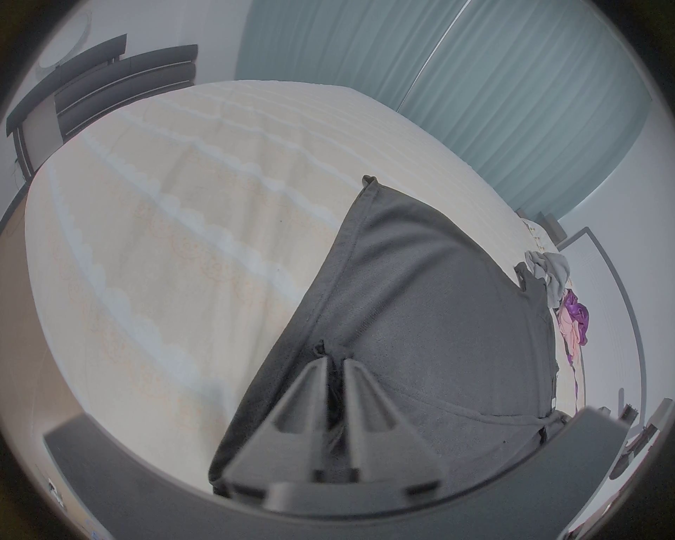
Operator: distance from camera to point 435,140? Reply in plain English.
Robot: In camera coordinates, point 435,140 has a depth of 77.2 centimeters.
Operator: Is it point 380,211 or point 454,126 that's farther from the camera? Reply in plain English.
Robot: Given point 380,211 and point 454,126, the farther one from the lens is point 454,126.
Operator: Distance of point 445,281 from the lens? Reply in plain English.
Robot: From the lens, point 445,281 is about 18.0 centimeters away.
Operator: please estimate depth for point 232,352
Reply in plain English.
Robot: Point 232,352 sits 8.6 centimeters from the camera.
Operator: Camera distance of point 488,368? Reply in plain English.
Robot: From where the picture was taken, point 488,368 is about 14.4 centimeters away.
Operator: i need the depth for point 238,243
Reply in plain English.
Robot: The scene depth at point 238,243 is 11.7 centimeters.
